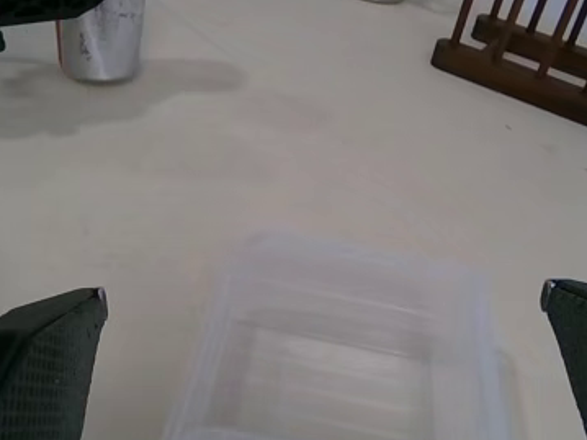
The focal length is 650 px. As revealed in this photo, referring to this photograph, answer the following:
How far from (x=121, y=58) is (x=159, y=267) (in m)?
0.18

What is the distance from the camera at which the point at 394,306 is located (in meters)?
0.30

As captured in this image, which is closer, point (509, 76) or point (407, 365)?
point (407, 365)

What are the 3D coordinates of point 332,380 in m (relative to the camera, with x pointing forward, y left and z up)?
(0.261, -0.015, -0.065)

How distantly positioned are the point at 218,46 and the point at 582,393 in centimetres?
45.4

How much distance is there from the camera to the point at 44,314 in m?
0.08

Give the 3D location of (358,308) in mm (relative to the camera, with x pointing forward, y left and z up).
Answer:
(294, -29, -40)

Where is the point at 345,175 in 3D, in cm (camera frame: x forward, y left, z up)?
(38.4, -3.0, 2.6)

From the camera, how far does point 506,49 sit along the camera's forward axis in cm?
56.2

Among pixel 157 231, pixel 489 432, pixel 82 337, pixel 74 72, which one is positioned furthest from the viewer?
pixel 74 72

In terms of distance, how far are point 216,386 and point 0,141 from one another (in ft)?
0.68

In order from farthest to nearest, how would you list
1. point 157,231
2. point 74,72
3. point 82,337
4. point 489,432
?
point 74,72
point 157,231
point 489,432
point 82,337

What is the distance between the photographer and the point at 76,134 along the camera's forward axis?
375 millimetres

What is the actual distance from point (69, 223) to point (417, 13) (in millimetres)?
455

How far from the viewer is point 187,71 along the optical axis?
1.524 feet

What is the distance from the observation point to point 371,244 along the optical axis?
0.33 meters

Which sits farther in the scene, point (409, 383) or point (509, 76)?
point (509, 76)

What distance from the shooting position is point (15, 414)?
0.224ft

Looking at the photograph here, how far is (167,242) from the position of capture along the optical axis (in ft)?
1.01

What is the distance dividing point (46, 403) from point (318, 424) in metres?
0.18

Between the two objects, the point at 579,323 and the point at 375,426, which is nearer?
the point at 579,323

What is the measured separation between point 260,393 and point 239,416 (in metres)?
0.01

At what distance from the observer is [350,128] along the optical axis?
0.43 metres
